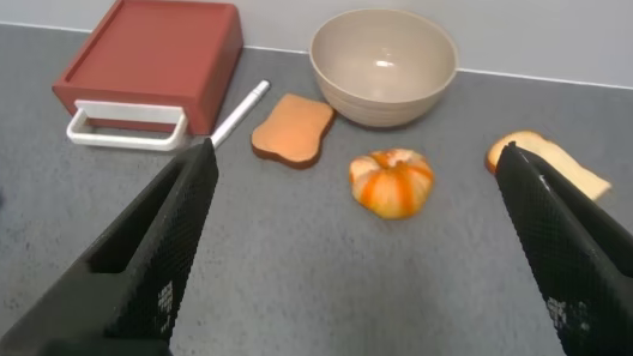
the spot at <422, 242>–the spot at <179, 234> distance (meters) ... 0.404
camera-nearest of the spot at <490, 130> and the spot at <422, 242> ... spot at <422, 242>
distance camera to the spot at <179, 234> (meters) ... 0.093
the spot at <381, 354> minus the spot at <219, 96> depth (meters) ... -0.184
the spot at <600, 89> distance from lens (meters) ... 0.609
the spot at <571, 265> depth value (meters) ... 0.086
